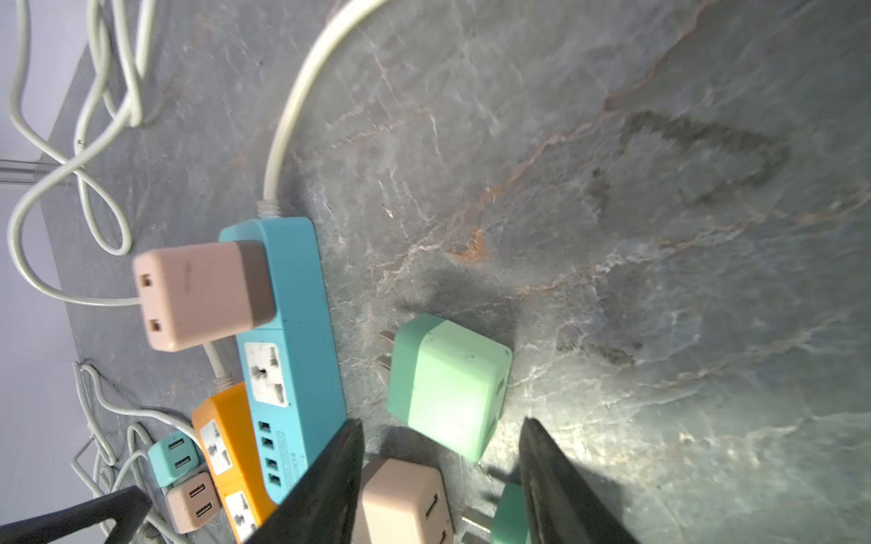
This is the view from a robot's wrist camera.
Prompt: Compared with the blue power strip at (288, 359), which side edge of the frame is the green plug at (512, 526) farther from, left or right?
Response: Left

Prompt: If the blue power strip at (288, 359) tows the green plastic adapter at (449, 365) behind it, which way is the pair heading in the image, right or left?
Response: Left

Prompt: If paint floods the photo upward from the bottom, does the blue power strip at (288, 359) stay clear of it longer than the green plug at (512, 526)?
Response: Yes

